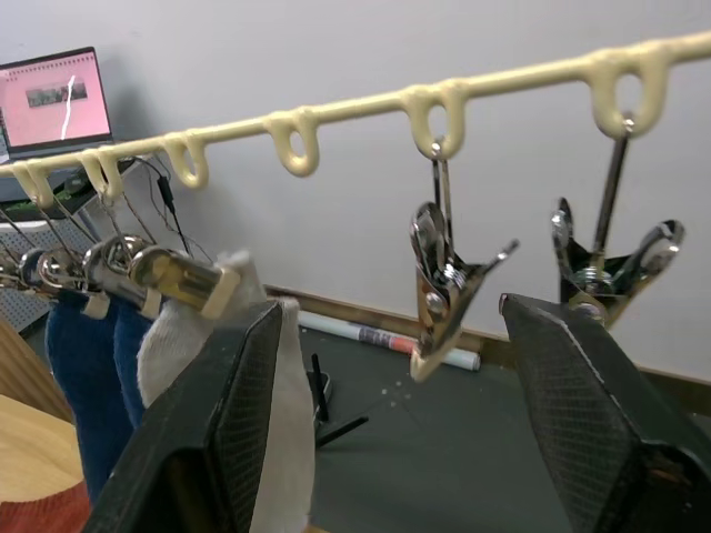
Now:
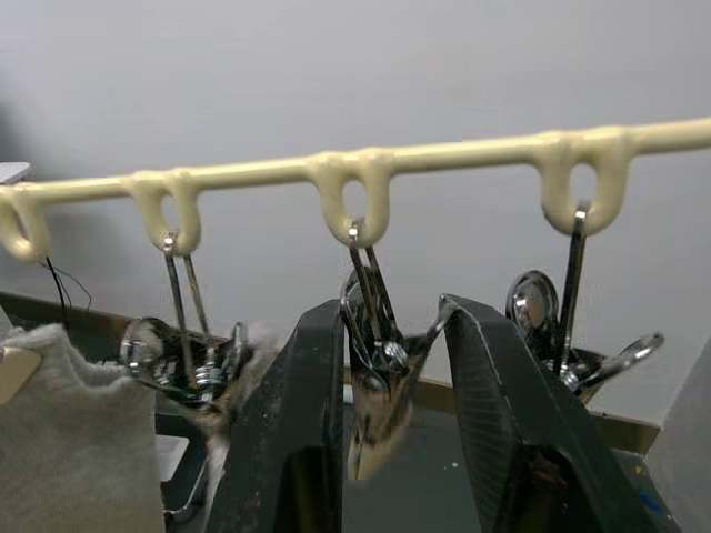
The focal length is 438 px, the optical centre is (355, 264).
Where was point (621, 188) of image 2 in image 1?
moved
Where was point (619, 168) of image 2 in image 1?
moved
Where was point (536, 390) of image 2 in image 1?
on the gripper
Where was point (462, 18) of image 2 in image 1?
out of view
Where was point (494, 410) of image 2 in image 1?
on the gripper
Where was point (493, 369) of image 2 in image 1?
on the gripper
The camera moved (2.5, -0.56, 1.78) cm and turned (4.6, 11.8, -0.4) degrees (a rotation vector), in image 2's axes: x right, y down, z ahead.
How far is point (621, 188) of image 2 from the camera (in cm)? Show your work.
In image 1: it moved, so can't triangulate
Depth by eye ≈ 8.4 cm
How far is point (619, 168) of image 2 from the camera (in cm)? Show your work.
In image 1: it moved, so can't triangulate
Depth by eye ≈ 8.3 cm
